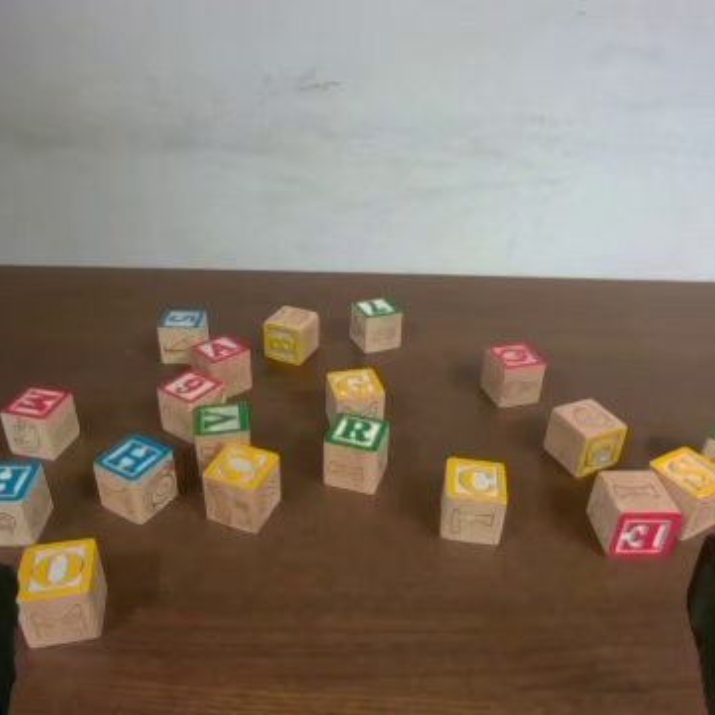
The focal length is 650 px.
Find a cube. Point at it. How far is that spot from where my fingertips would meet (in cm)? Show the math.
Where the fingertips would meet: pixel (325, 587), depth ≈ 9.5 cm
Cube: pixel (6, 503), depth ≈ 30.7 cm
Forward = object depth - fingertip depth = 30.7 - 9.5 = 21.2 cm
Right of the fingertips ≈ -15.5 cm
Down from the fingertips ≈ 3.5 cm
Total distance = √(forward² + right² + down²) = √(21.2² + (-15.5)² + 3.5²) = 26.5 cm
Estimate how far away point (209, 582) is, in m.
0.303
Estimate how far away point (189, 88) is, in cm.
54.6
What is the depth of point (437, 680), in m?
0.263
